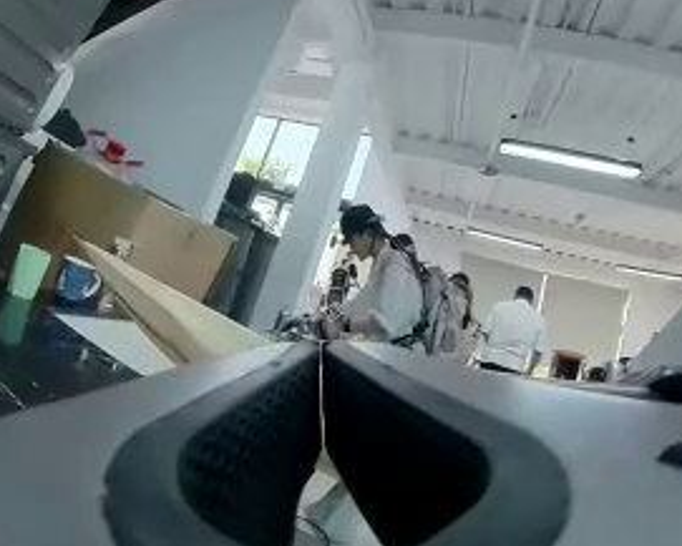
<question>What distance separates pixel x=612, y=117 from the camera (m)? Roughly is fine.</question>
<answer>2.4</answer>
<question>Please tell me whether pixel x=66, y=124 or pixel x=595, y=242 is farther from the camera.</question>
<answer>pixel x=595, y=242</answer>
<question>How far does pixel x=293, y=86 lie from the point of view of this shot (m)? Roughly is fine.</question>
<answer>3.1</answer>
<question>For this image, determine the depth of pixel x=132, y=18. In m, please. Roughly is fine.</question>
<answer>1.7</answer>
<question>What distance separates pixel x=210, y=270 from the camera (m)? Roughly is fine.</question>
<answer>1.3</answer>
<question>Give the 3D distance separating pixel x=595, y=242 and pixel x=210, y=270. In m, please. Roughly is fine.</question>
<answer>4.6</answer>
